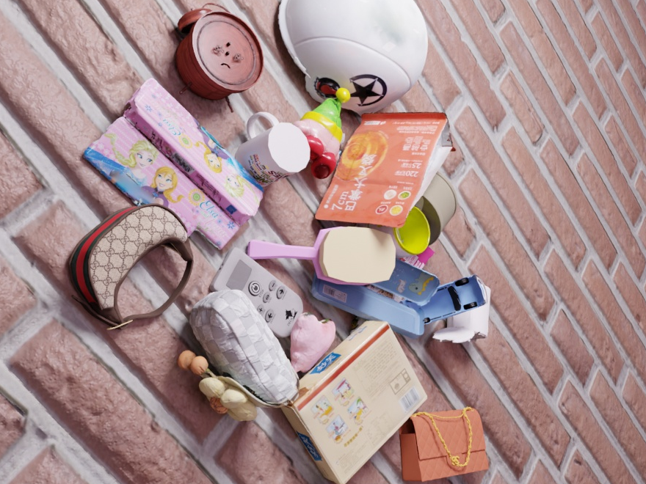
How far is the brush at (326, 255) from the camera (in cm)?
102.2
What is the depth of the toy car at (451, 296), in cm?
116.7
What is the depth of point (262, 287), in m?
0.99
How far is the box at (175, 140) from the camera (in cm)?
92.7
